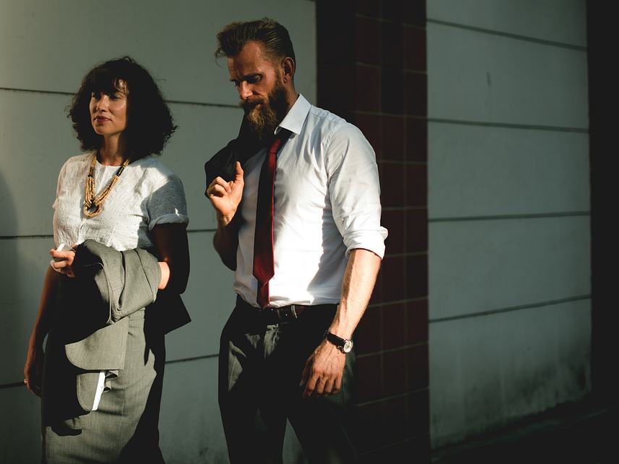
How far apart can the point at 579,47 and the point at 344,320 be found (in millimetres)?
4457

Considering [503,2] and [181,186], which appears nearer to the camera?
[181,186]

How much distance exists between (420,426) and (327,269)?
2436 millimetres

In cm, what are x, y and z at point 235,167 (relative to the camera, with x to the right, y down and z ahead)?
(-24, -21, 260)

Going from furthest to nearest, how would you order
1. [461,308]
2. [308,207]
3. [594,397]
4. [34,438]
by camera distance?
[594,397]
[461,308]
[34,438]
[308,207]

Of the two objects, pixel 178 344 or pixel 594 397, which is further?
pixel 594 397

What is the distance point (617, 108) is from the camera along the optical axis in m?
6.25

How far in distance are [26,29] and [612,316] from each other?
471cm

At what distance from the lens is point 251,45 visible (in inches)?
100

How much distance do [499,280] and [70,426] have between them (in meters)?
3.54

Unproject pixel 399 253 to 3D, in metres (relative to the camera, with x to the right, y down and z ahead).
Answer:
(0.49, 0.12, 4.53)

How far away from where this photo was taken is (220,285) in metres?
4.13

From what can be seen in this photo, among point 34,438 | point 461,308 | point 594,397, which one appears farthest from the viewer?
point 594,397

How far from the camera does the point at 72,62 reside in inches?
142

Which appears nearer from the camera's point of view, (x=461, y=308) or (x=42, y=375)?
(x=42, y=375)

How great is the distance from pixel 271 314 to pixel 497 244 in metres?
3.22

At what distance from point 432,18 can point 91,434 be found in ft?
11.0

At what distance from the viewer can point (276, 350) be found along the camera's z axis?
2.57 meters

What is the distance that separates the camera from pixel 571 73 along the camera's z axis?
6.04 metres

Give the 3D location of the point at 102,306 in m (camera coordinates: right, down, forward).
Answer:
(-0.63, 0.23, 2.46)

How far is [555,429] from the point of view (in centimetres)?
541

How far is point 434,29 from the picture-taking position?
4.99 metres

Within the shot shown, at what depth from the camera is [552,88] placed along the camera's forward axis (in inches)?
231
